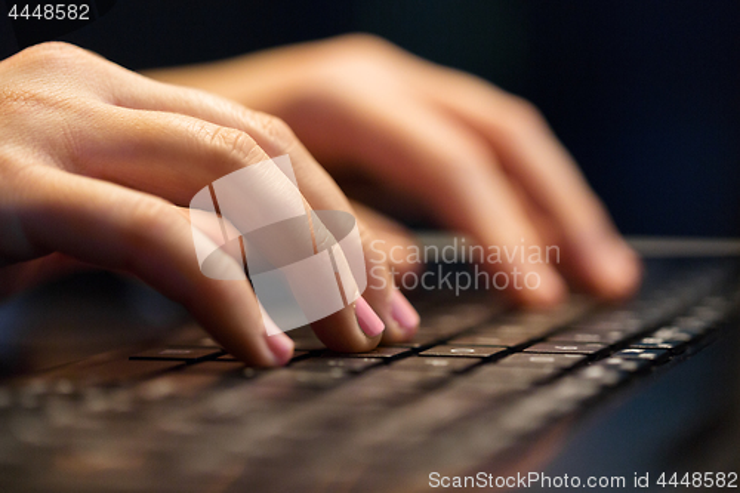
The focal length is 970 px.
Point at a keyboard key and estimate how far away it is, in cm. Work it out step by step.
Pixel: (178, 354)
Opposite edges: (129, 359), (222, 351)
Apparent size = √((222 − 129)² + (359 − 351)²) = 93 px
Actual size ≈ 1.6 cm
Distance from the camera = focal length × actual size ÷ apparent size = 970 × 1.6 ÷ 93 = 16.7 cm
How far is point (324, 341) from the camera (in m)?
0.168
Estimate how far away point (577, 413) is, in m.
0.132
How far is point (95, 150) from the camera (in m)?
0.167
